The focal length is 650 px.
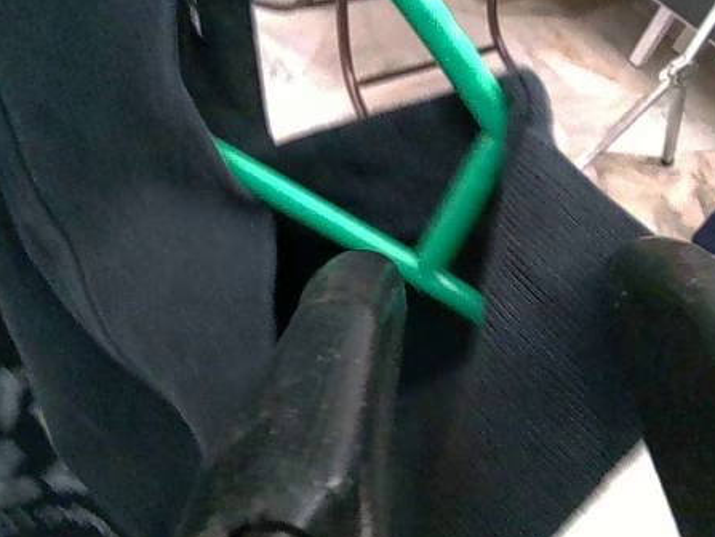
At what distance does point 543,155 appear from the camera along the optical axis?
0.103m

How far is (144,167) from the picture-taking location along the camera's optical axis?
0.120 m

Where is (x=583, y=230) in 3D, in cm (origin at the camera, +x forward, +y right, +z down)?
(9.7, 3.5, -0.6)

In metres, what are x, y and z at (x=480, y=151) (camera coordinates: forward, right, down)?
(0.107, 0.021, -0.020)

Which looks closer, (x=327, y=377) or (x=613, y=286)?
(x=327, y=377)

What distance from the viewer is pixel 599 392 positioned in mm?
98

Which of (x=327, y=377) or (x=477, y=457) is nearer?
(x=327, y=377)

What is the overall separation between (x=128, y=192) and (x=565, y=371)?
0.084m

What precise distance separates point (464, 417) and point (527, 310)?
0.82 inches

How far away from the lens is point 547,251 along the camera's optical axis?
0.101m

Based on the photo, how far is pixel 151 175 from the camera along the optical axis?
0.121 metres

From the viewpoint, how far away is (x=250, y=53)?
0.145m

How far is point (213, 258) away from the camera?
13.2 cm

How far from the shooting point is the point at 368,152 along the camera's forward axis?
0.416 ft

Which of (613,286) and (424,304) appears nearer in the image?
(613,286)

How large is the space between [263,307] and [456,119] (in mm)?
55

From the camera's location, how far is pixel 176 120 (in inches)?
4.77

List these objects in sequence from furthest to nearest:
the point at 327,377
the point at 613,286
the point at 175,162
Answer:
the point at 175,162
the point at 613,286
the point at 327,377

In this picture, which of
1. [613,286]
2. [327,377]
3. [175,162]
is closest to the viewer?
[327,377]

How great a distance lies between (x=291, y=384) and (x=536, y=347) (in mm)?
51

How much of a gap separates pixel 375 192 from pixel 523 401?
51 mm

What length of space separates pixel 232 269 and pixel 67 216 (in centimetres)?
3.2

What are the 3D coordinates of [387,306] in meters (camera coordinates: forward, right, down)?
(0.082, 0.004, 0.005)
